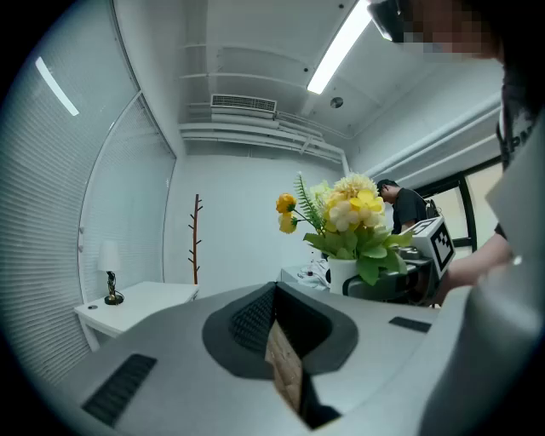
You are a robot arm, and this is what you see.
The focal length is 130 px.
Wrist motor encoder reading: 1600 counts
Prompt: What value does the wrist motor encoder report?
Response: The wrist motor encoder reports 1600 counts.

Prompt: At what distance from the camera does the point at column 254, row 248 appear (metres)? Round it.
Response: 1.9m

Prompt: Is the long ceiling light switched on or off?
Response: Switched on.

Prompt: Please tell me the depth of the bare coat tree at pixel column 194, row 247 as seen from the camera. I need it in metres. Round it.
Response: 1.4m

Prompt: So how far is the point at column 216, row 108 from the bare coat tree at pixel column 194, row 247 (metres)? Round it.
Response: 1.9m

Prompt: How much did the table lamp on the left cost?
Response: The photo can't show what the lamp cost, so I can't tell.

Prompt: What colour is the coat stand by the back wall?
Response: The coat stand is reddish-brown.

